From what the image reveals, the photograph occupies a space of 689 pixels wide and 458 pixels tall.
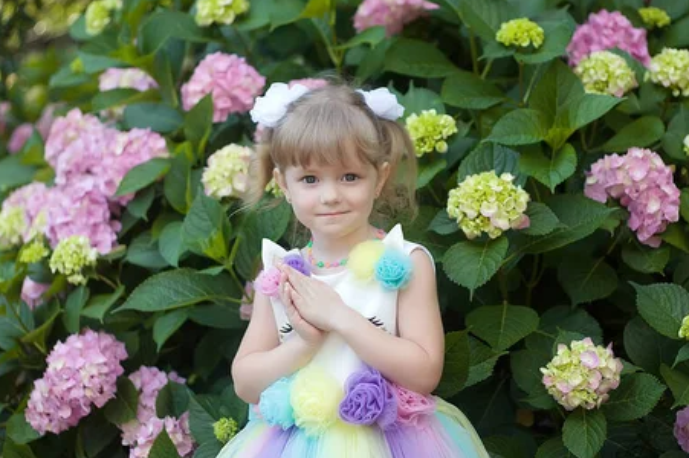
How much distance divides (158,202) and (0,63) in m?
1.76

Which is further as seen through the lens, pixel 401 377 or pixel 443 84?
pixel 443 84

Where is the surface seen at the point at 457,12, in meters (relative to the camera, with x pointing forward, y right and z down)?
(3.11, 0.28, -0.54)

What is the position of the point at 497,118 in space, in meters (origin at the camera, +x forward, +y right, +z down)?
(2.99, 0.36, -0.26)

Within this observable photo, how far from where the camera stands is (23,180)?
12.6ft

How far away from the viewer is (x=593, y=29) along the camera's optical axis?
318 centimetres

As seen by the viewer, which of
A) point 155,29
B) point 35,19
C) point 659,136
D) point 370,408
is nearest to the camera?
point 370,408

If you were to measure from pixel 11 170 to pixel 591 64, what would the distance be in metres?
1.92

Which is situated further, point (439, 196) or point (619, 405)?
point (439, 196)

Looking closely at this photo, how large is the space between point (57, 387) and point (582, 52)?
60.2 inches

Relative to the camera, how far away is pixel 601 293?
2.69 m

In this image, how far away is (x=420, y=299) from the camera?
2108mm

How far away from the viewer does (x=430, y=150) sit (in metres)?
2.79

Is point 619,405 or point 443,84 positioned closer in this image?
point 619,405

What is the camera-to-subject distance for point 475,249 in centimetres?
251

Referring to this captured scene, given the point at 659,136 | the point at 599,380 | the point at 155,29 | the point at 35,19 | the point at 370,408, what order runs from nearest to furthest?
the point at 370,408 < the point at 599,380 < the point at 659,136 < the point at 155,29 < the point at 35,19

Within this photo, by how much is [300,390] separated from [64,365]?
920mm

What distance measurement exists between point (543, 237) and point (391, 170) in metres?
0.53

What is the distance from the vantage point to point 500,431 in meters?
2.73

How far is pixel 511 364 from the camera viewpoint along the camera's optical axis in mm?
2613

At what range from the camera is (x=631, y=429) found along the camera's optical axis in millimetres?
2604

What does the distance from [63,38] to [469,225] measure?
21.7ft

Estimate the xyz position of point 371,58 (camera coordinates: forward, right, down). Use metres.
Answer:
(3.23, 0.07, -0.44)
